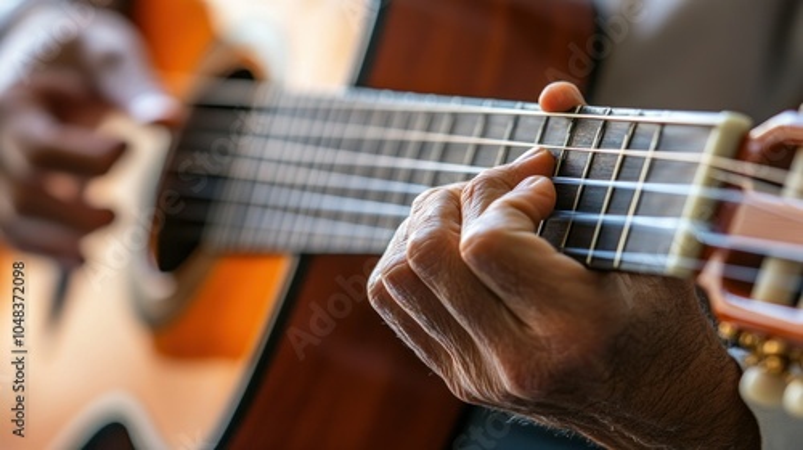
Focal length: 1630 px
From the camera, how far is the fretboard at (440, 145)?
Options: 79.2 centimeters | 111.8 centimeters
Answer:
79.2 centimeters
